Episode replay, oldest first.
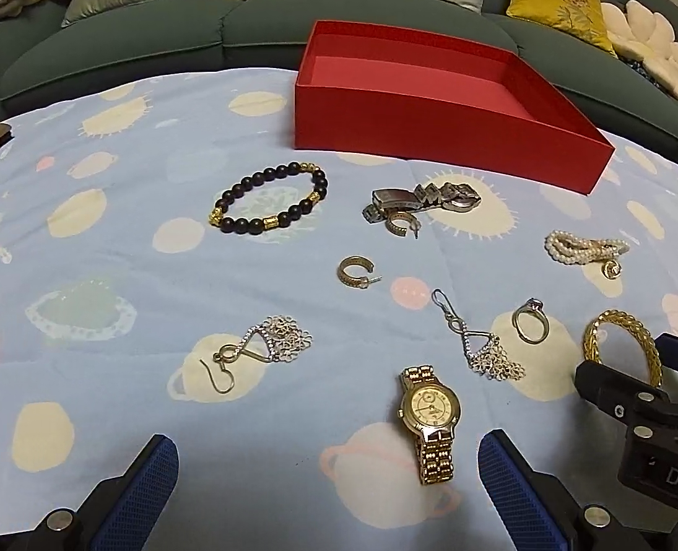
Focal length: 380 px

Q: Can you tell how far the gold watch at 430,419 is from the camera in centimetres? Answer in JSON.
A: {"estimate_cm": 12.8}
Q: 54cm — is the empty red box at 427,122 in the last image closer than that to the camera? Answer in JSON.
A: {"estimate": true}
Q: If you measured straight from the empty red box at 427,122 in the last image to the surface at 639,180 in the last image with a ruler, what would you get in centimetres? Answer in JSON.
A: {"estimate_cm": 27.8}
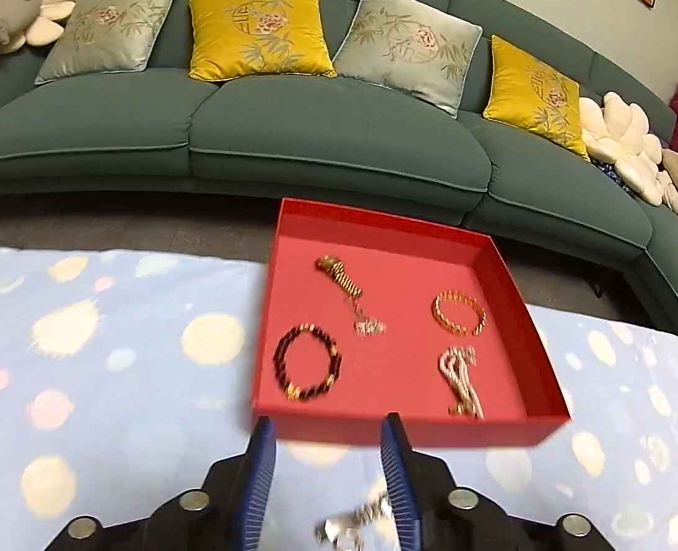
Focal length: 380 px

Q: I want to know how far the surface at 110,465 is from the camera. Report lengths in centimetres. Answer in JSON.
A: {"estimate_cm": 19.8}
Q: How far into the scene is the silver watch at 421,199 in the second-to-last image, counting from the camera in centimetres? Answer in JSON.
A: {"estimate_cm": 21.7}
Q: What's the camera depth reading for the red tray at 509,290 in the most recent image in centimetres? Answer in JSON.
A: {"estimate_cm": 36.4}
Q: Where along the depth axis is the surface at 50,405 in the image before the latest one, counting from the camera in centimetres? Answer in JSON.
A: {"estimate_cm": 12.6}
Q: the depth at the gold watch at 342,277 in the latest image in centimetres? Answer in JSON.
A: {"estimate_cm": 37.7}
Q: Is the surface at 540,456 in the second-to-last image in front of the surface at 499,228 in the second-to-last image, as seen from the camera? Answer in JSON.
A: {"estimate": true}
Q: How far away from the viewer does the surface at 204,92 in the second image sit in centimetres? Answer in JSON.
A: {"estimate_cm": 84.6}
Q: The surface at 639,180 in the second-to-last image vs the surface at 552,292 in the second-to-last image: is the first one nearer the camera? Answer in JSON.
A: {"estimate": false}
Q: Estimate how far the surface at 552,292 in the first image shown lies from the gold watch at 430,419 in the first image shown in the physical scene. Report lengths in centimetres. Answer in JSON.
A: {"estimate_cm": 11.4}
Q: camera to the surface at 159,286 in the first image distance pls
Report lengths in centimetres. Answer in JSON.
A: {"estimate_cm": 17.3}
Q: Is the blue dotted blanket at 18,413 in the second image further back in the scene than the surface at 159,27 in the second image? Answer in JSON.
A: {"estimate": false}
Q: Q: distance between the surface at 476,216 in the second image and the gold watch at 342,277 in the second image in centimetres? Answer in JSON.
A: {"estimate_cm": 70.1}
